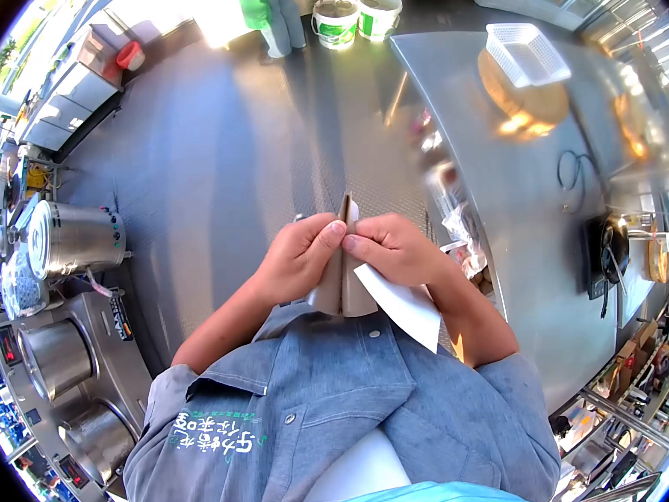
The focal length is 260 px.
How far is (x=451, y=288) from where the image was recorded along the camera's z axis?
31.5 cm

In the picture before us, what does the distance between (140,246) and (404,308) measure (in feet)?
6.491

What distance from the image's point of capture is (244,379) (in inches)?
9.39

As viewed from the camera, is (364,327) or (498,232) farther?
(498,232)

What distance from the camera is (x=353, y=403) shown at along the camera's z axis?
0.200 metres

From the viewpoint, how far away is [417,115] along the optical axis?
4.016 feet

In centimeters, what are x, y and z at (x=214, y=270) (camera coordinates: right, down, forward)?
(-80.5, 12.8, 163.3)

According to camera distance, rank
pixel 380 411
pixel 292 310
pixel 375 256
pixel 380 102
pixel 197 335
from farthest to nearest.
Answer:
pixel 380 102
pixel 292 310
pixel 197 335
pixel 375 256
pixel 380 411

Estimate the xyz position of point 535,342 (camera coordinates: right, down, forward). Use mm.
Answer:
(721, 335, 705)

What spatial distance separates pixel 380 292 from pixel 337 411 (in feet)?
0.430

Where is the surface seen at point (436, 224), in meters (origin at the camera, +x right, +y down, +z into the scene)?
(0.561, -0.146, 1.378)

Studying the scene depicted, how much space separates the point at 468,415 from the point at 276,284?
251 millimetres

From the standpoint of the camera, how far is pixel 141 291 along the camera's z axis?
1.560 meters

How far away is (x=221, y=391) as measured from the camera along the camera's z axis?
0.245 m

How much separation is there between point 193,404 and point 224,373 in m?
0.056

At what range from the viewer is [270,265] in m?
0.294

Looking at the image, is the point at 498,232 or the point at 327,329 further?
the point at 498,232

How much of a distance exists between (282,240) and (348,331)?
15.5 cm

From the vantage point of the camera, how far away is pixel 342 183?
1463 millimetres

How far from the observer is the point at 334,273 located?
325 mm

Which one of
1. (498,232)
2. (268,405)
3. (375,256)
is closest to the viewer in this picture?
(268,405)

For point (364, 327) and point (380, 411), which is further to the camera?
point (364, 327)

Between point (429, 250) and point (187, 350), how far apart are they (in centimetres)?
36.2
